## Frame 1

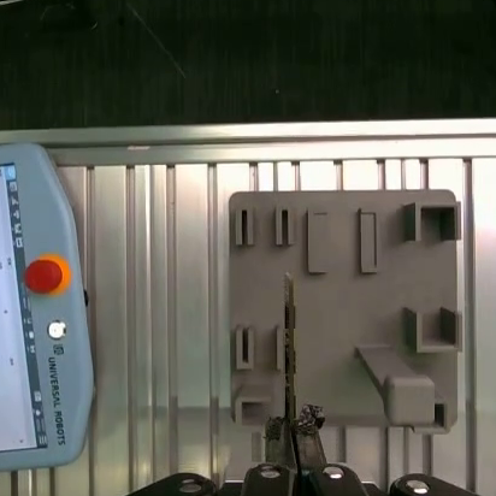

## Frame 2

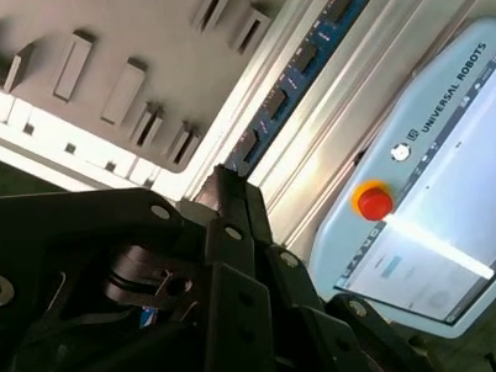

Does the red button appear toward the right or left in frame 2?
right
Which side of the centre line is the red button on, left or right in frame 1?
left
